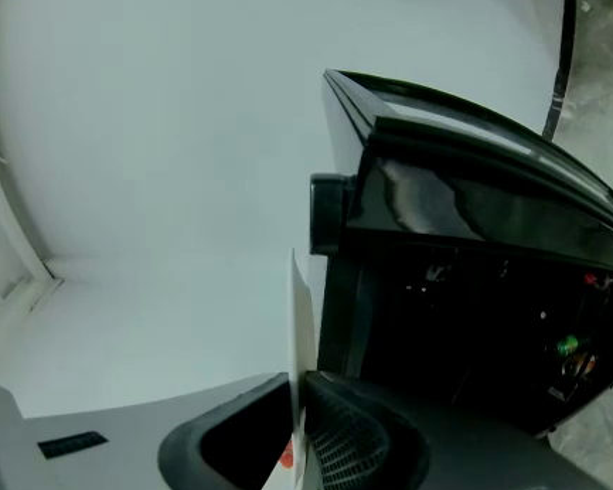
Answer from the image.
Question: For the point at 244,357 and the point at 327,251, which is farther from the camera? Tell me briefly.
Answer: The point at 244,357 is deeper.

Question: What's the distance between the point at 319,197 and the point at 244,357 in inches? Tell me briefly.
Answer: That's roughly 32.3 inches.

Question: Estimate the camera's range to the point at 411,186. (Unit: inches) Tell me briefly.
Answer: About 3.1 inches from the camera.

Question: how much further back is the point at 180,347 compared to the point at 319,197
(Unit: inches) Tell me briefly.
Answer: It's 25.1 inches farther away.

